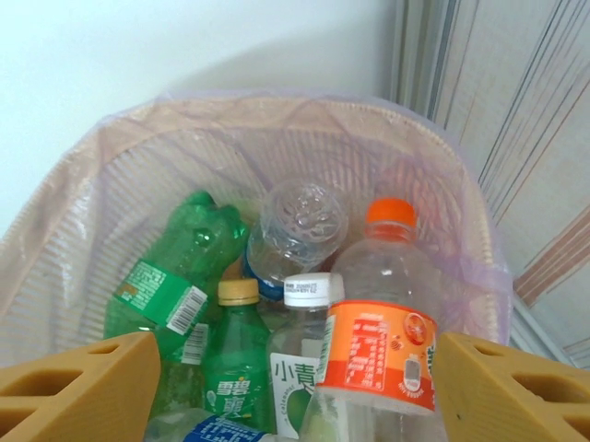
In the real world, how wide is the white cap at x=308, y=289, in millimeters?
The span of the white cap at x=308, y=289 from edge to edge is 21 mm.

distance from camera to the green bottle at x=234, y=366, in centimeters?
The range from the camera to the green bottle at x=234, y=366 is 24.8 cm.

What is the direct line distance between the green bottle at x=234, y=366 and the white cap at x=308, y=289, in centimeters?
distance from the green bottle at x=234, y=366 to the white cap at x=308, y=289 is roughly 7.7 cm

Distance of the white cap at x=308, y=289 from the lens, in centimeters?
Measured from the camera, the white cap at x=308, y=289 is 23.0 cm away.

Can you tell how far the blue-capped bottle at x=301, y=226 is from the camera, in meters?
In this image, the depth of the blue-capped bottle at x=301, y=226 is roughly 0.248 m.

